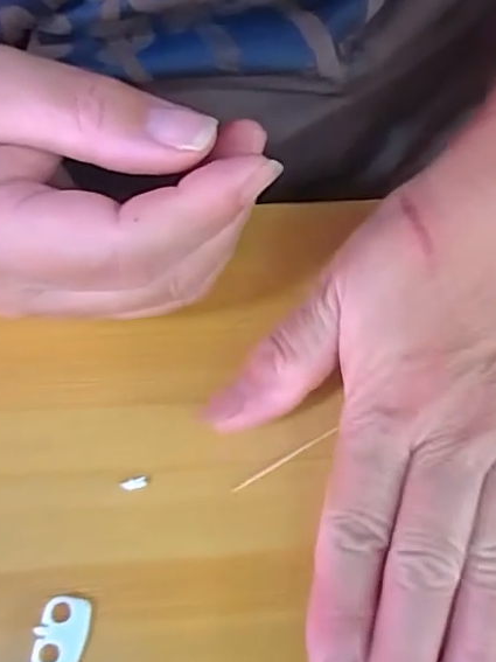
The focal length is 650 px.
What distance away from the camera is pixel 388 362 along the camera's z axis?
0.173 m

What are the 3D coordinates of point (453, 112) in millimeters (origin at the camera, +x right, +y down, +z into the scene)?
(90, -94, 273)

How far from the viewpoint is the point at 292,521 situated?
18.6 centimetres

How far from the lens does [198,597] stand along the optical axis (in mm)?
182

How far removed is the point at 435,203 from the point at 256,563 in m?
0.113

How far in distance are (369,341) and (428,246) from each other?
30 mm

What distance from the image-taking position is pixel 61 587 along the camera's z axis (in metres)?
0.185

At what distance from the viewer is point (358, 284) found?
0.178m

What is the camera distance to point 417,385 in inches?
6.62

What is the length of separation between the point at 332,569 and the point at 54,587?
0.254 feet

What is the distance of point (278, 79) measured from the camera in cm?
21.2

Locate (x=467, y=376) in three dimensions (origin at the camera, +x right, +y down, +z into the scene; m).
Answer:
(0.059, 0.012, 0.166)

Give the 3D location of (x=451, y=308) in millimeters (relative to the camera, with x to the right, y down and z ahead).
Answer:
(54, -6, 166)

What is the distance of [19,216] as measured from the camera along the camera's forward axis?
0.155 m

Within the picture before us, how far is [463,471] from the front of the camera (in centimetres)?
16.4

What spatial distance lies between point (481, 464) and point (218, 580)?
0.080 metres

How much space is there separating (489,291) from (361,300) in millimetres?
35

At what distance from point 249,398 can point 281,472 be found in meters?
0.027
